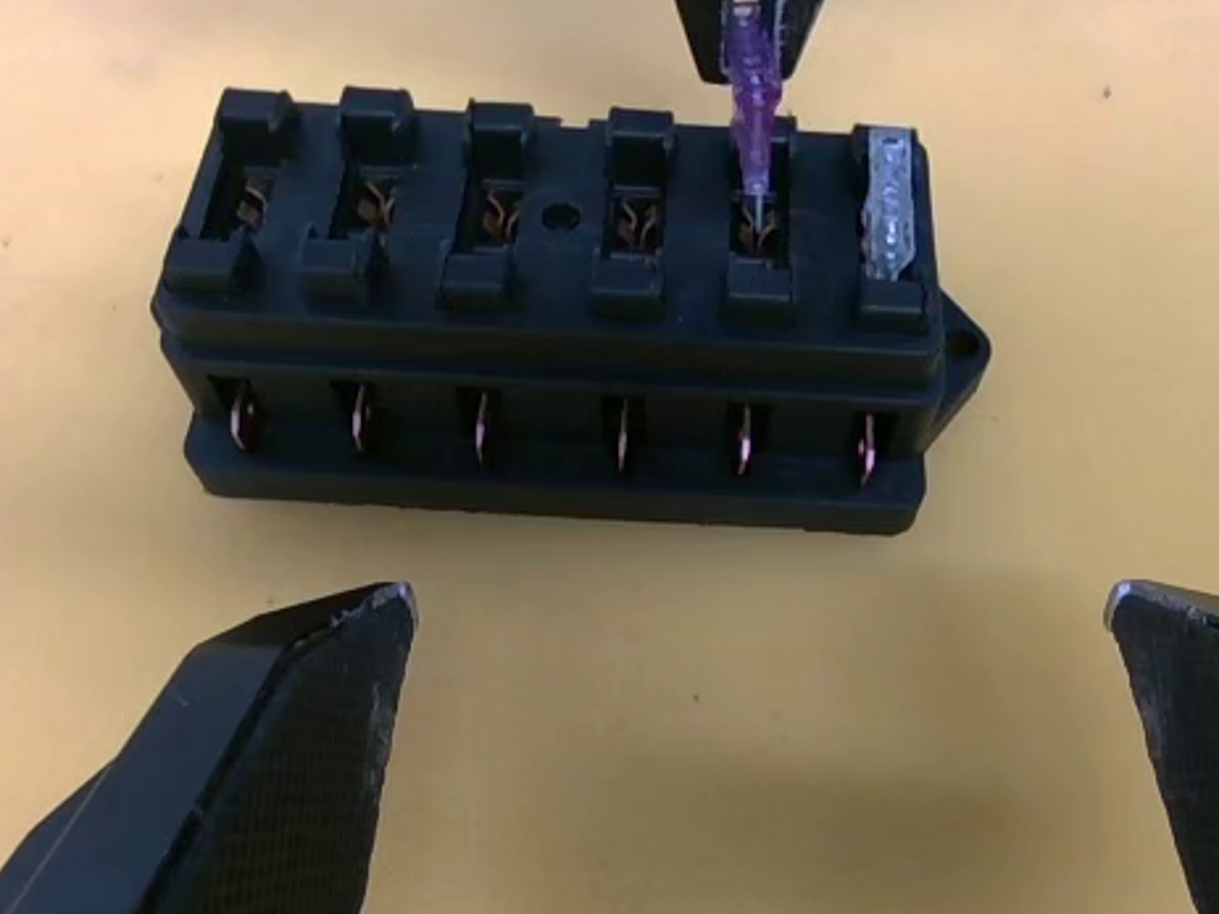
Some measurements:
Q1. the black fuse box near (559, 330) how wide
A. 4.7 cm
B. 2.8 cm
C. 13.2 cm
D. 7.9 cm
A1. A

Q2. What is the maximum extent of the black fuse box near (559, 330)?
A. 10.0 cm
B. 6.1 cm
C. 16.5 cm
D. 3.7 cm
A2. A

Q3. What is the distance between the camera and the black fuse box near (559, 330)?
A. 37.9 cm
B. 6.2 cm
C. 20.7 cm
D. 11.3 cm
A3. D

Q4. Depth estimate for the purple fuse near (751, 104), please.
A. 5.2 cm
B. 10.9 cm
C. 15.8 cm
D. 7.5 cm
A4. B

